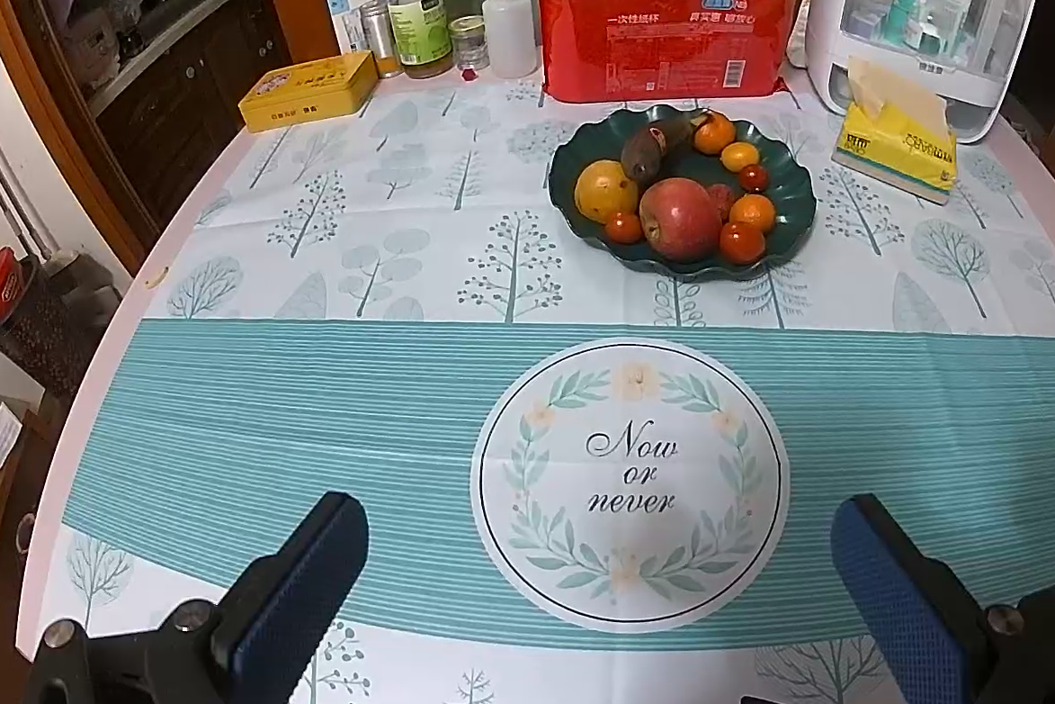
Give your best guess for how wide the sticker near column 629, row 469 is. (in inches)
Side to side, the width of the sticker near column 629, row 469 is about 8.0 inches.
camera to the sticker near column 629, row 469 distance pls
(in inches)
Measured from the camera, the sticker near column 629, row 469 is 13.5 inches away.
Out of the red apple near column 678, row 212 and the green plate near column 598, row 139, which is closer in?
Of the red apple near column 678, row 212 and the green plate near column 598, row 139, nearest the camera position is the red apple.
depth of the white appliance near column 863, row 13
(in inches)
In camera coordinates, the white appliance near column 863, row 13 has a depth of 20.0 inches.
